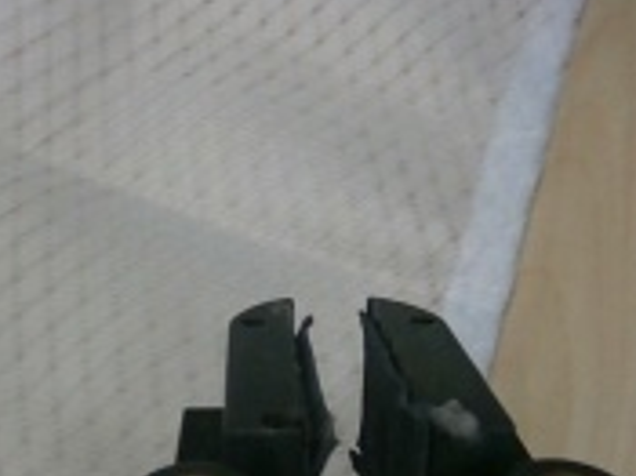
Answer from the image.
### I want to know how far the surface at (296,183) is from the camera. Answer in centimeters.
16.8 centimeters.

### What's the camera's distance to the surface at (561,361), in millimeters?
156 millimeters.

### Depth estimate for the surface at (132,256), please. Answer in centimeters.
15.8 centimeters.

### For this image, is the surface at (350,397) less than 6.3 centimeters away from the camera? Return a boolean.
False

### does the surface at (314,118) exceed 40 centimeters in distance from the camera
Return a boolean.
False

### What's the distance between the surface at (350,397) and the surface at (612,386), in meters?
0.052 meters.

